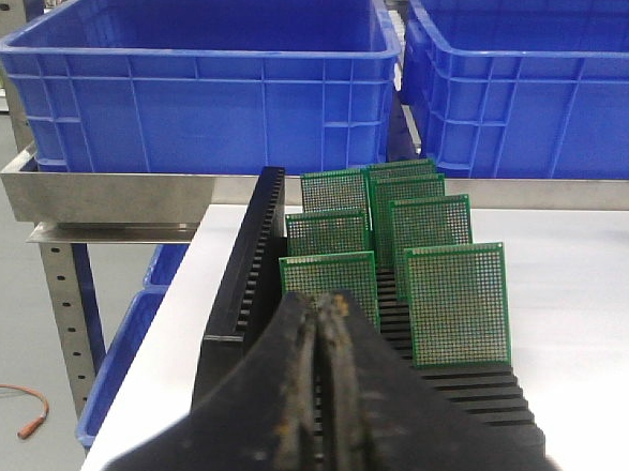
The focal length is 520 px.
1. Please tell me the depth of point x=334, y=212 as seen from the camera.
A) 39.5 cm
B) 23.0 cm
A
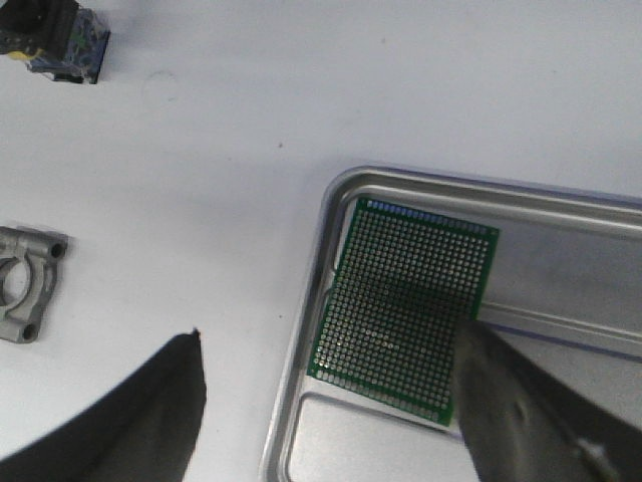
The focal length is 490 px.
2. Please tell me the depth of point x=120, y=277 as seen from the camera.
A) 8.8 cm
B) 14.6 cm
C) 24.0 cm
C
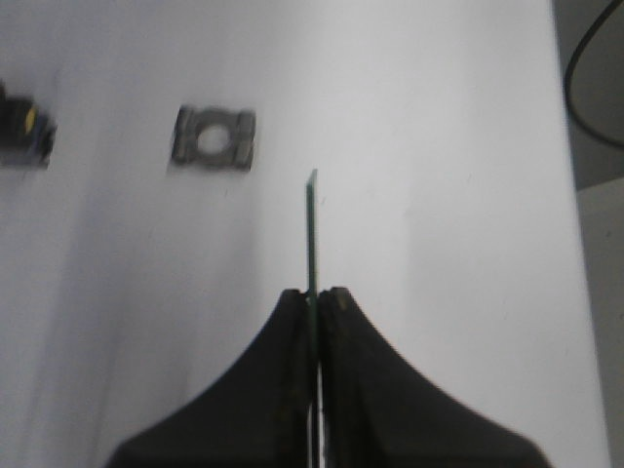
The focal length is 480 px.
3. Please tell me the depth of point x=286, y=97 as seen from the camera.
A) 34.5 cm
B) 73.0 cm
A
